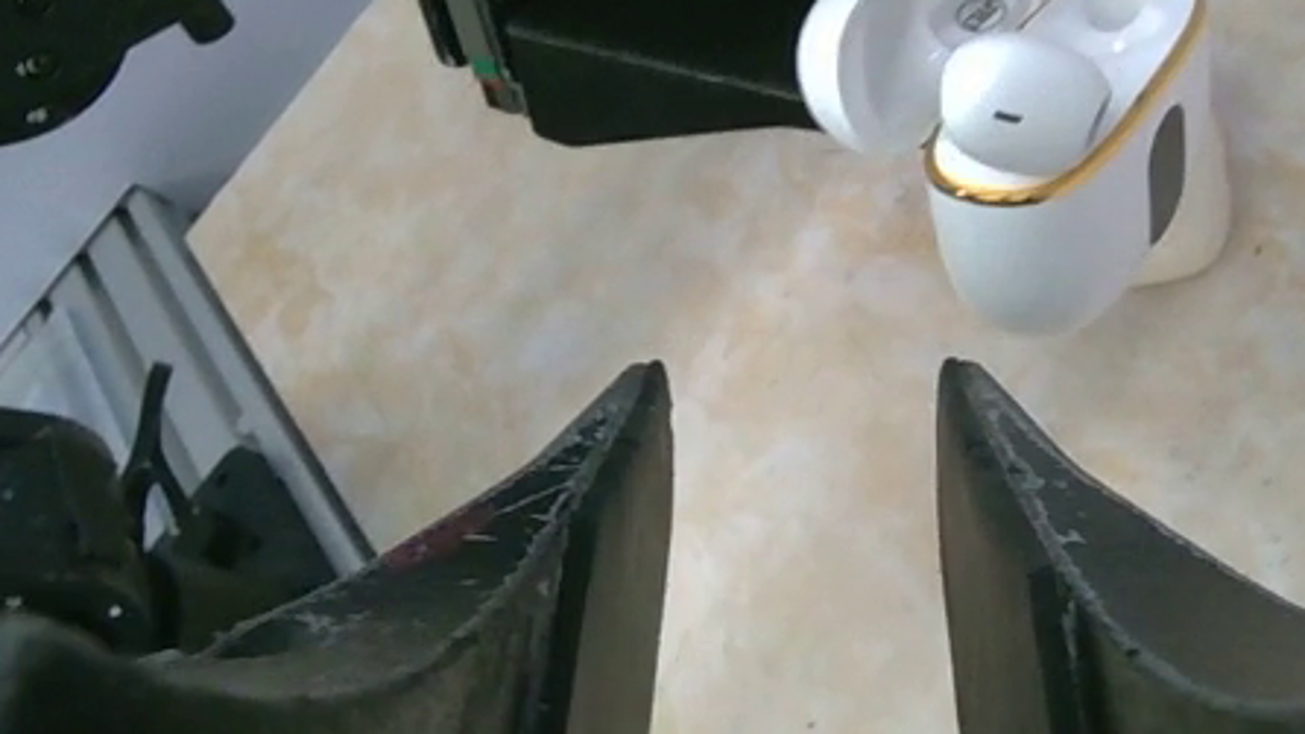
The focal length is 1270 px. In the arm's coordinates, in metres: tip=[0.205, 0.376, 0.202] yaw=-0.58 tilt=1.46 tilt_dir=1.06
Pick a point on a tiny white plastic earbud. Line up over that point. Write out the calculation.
Tiny white plastic earbud: at (1025, 89)
Spot straight below the gripper: (1220, 695)
Gap right in the image: about 0.035 m (measured in the arm's xy plane; from this camera angle, the point appears left of the landing spot)
Gap up in the image: about 0.023 m
Image right, in the arm's axes = (cos(yaw), sin(yaw)) = (cos(-0.58), sin(-0.58)) = (0.836, -0.548)
Image up, in the arm's axes = (-sin(yaw), cos(yaw)) = (0.548, 0.836)
Move = gap right * image right + gap up * image up = 0.035 * (0.836, -0.548) + 0.023 * (0.548, 0.836) = (0.042, 0.000) m
New position = tip + move = (0.205, 0.376) + (0.042, 0.000) = (0.247, 0.376) m
Distance to move = sqrt(0.042^2 + 0.000^2) = 0.042 m
Lined up to begin with (within 0.02 m)? 0.042 >= 0.02, so no
